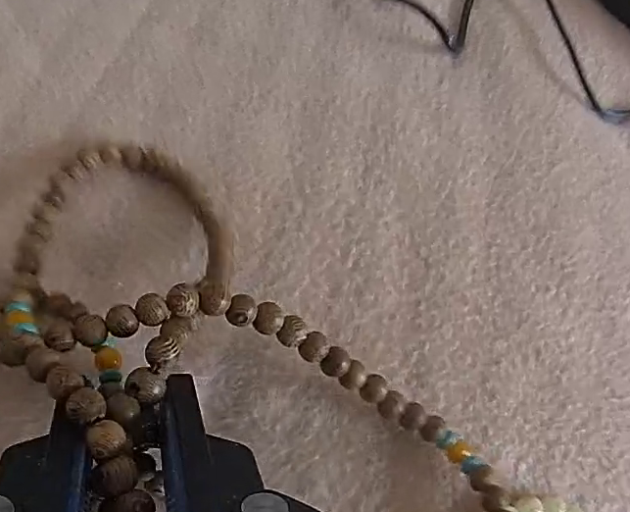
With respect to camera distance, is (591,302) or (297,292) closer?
(297,292)

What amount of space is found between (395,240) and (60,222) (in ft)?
0.303

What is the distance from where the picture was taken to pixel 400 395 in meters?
0.143

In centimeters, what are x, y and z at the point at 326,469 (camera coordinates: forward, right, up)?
(13.6, 0.5, -4.9)

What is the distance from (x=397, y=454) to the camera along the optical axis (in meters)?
0.141

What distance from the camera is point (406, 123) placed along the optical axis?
192mm

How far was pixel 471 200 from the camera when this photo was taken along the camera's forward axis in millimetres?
183

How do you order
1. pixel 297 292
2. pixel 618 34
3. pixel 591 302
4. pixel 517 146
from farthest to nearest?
pixel 618 34 → pixel 517 146 → pixel 591 302 → pixel 297 292

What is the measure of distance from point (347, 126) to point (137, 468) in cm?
12.2

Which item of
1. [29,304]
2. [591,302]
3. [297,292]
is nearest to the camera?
[29,304]

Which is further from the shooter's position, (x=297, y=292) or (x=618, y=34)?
(x=618, y=34)

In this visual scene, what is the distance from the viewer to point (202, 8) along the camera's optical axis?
201 millimetres

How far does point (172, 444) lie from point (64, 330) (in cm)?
5.0

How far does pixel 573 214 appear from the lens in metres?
0.190

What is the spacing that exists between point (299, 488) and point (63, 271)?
3.14 inches

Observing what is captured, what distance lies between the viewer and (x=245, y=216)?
163 mm

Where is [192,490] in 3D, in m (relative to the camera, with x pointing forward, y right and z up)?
(0.083, -0.016, -0.035)

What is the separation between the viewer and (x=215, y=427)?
135 millimetres

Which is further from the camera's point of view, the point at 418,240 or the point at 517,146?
the point at 517,146

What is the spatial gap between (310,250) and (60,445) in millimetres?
89

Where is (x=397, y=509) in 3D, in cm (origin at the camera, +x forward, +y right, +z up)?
(13.5, 2.3, -5.9)

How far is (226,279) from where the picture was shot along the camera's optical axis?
0.496 ft

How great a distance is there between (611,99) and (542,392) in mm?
135
